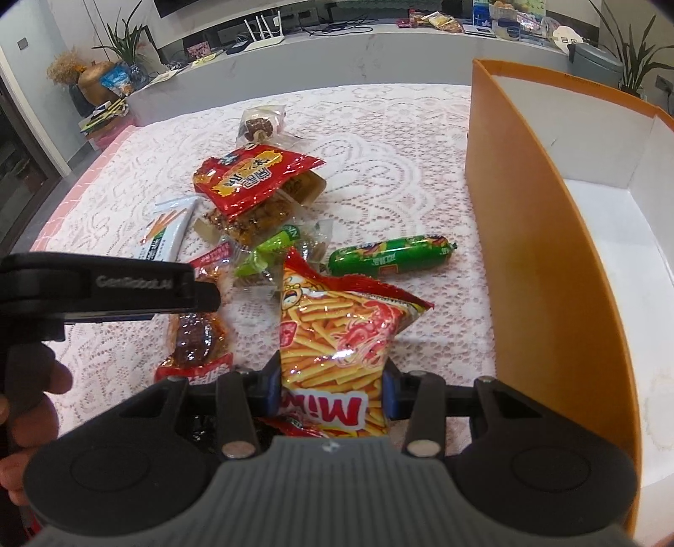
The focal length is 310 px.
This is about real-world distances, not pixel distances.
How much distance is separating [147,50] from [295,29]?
1007 millimetres

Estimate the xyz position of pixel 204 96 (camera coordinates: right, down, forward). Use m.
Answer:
(-0.712, -1.043, 1.420)

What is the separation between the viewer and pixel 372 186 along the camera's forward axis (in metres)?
0.279

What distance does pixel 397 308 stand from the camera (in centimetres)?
12.8

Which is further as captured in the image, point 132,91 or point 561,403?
point 132,91

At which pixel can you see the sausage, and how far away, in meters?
(392, 256), 0.205 meters

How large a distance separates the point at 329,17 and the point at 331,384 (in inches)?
71.68

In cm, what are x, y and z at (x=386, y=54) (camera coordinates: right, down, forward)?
(23.8, -102.8, 112.5)

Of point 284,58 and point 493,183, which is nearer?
point 493,183

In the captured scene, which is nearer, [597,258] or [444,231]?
[597,258]

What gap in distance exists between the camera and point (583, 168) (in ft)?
0.734

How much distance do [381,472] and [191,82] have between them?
6.215 ft

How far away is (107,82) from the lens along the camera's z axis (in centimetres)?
132.5

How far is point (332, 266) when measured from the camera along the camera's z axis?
212 millimetres

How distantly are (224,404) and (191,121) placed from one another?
567 mm

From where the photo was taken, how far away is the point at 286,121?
38.8 centimetres

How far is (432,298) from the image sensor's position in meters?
0.206

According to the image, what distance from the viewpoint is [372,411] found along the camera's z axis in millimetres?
109

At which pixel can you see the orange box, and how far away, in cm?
(544, 269), 10.9 cm
